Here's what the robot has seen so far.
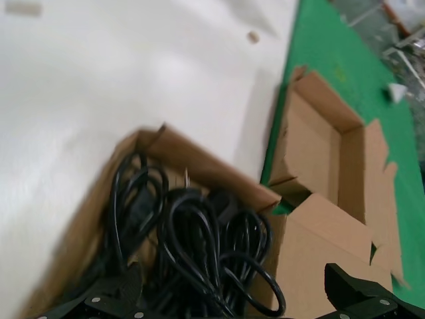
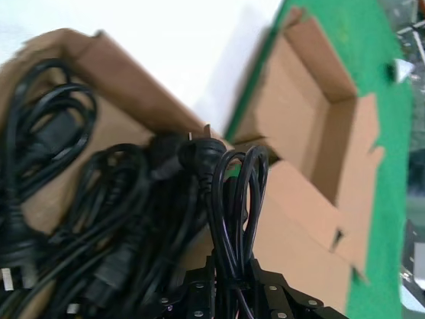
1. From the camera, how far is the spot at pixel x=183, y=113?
around 10.5 in
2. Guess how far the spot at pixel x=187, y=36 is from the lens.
around 14.1 in
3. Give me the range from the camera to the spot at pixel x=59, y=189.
around 9.5 in
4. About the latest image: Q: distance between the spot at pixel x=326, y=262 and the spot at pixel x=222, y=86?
around 10.4 in
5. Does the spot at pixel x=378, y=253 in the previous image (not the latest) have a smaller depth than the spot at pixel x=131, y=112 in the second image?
no
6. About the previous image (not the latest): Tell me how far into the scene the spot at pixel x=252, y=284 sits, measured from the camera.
around 12.0 in
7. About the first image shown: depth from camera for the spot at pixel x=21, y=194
around 8.9 in
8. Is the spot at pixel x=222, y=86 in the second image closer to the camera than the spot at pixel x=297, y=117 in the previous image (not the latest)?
yes
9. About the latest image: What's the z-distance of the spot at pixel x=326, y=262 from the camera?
around 15.1 in
